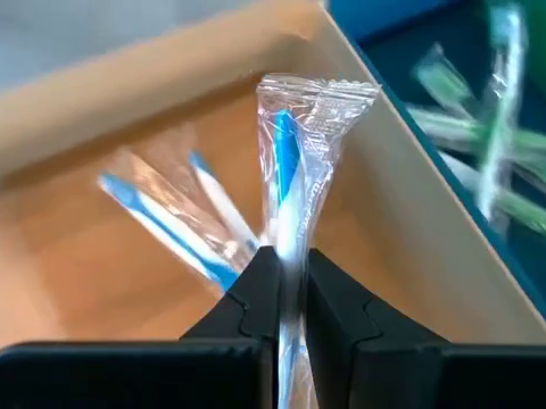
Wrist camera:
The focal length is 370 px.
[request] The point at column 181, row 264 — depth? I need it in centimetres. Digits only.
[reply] 18.7
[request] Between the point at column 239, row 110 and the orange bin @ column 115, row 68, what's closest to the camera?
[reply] orange bin @ column 115, row 68
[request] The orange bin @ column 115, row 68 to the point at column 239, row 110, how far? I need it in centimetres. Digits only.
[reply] 8.0
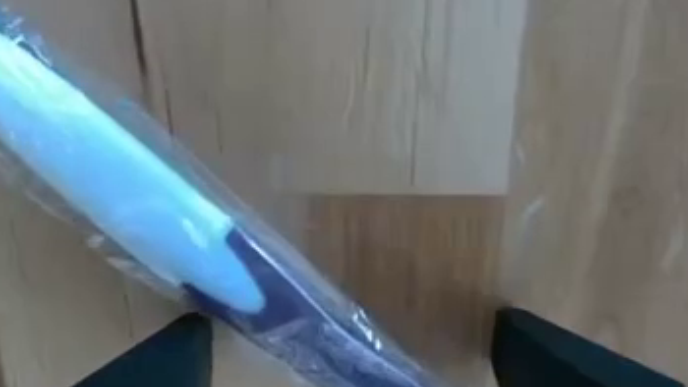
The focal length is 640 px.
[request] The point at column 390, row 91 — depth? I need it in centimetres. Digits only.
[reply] 8.5
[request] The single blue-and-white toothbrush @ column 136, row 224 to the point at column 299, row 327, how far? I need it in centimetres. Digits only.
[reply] 2.8
